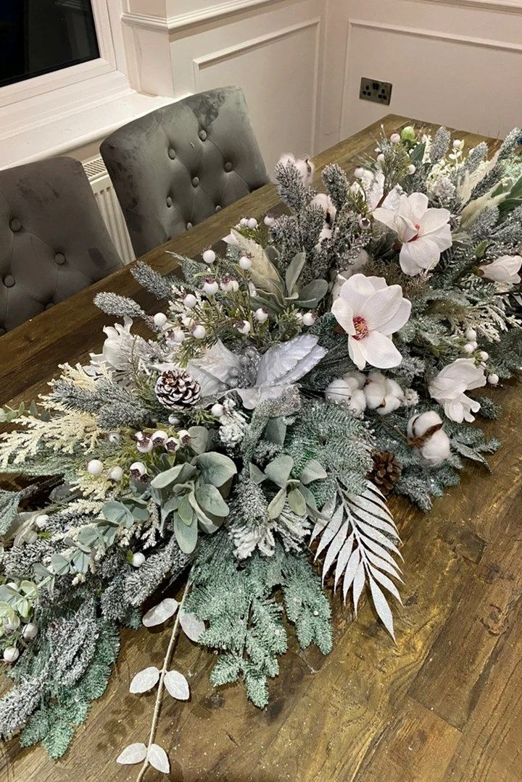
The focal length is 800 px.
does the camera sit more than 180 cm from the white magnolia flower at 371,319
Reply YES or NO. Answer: NO
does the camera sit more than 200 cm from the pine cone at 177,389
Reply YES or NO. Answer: NO
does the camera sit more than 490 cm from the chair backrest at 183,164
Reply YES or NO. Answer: NO
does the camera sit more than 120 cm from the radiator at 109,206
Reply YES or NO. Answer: YES
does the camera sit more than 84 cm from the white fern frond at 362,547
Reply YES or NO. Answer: YES
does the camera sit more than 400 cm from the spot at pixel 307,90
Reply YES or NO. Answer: NO
